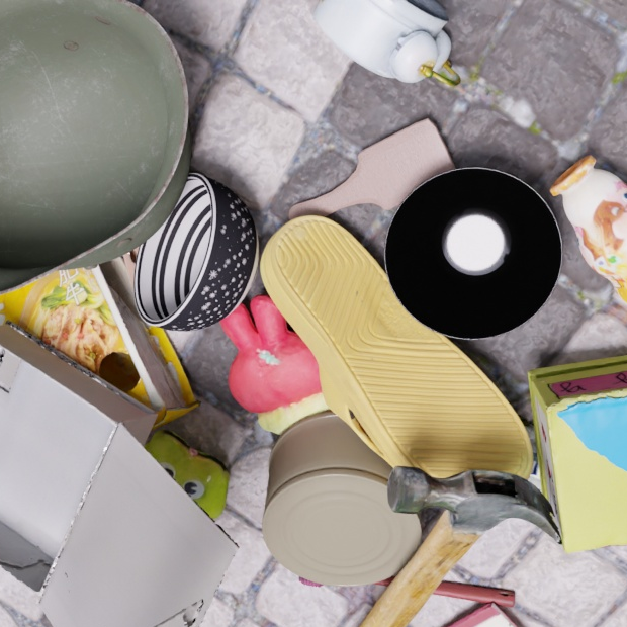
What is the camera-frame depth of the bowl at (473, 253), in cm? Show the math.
Edge pixels: (384, 253), (562, 253)
Actual span across the view ≈ 13.0 cm
Span in the image = 562 − 384 = 178 px
Focal length ≈ 930 px
Depth = focal length × actual span ÷ span in the image = 930 × 13.0 ÷ 178 = 67.9 cm
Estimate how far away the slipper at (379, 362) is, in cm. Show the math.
Edge pixels: (283, 223), (525, 477)
Actual span across the view ≈ 26.6 cm
Span in the image = √((525 − 283)² + (477 − 223)²) = 351 px
Depth = focal length × actual span ÷ span in the image = 930 × 26.6 ÷ 351 = 70.5 cm
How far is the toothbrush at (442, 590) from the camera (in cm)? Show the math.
Edge pixels: (300, 578), (515, 600)
Actual span across the view ≈ 18.9 cm
Span in the image = √((515 − 300)² + (600 − 578)²) = 216 px
Depth = focal length × actual span ÷ span in the image = 930 × 18.9 ÷ 216 = 81.4 cm
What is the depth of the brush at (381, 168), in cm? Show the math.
Edge pixels: (291, 220), (431, 120)
Actual span across the view ≈ 13.1 cm
Span in the image = √((431 − 291)² + (220 − 120)²) = 172 px
Depth = focal length × actual span ÷ span in the image = 930 × 13.1 ÷ 172 = 70.8 cm
